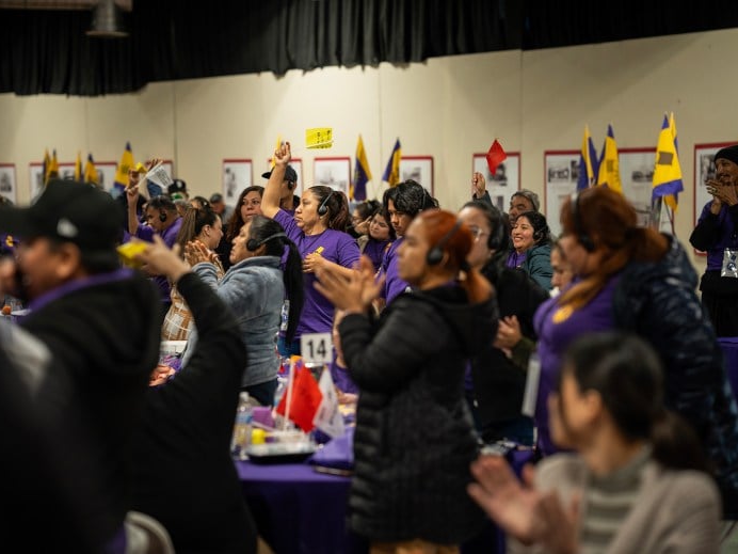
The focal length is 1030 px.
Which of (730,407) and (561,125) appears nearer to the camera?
(730,407)

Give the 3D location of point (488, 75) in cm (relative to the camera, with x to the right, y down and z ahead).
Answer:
(116, -196, 1004)

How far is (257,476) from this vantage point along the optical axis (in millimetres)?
3303

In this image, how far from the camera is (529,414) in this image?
2669 mm

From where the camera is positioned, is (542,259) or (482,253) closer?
(482,253)

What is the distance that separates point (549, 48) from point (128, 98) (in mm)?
5945

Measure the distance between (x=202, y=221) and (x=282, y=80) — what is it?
558cm

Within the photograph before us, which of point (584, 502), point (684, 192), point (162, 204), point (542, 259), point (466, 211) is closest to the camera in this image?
point (584, 502)

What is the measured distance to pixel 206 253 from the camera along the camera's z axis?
199 inches

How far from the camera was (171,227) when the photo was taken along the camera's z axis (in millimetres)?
7571

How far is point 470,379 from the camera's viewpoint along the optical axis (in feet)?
13.0

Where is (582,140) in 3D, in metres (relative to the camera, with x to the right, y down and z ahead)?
(1.95, -1.25, 9.46)

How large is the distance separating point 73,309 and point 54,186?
39 centimetres

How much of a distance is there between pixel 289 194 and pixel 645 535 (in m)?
4.88

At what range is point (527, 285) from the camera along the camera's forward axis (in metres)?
3.89

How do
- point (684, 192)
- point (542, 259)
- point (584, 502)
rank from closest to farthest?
point (584, 502) < point (542, 259) < point (684, 192)

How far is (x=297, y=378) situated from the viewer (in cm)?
359

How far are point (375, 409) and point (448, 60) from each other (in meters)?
7.86

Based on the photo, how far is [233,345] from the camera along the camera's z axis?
9.82 feet

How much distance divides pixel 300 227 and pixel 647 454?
405 cm

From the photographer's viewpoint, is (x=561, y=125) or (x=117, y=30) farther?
(x=117, y=30)

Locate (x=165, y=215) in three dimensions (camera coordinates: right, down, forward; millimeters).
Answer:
(-1497, -456, 7574)

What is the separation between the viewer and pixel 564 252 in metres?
3.08
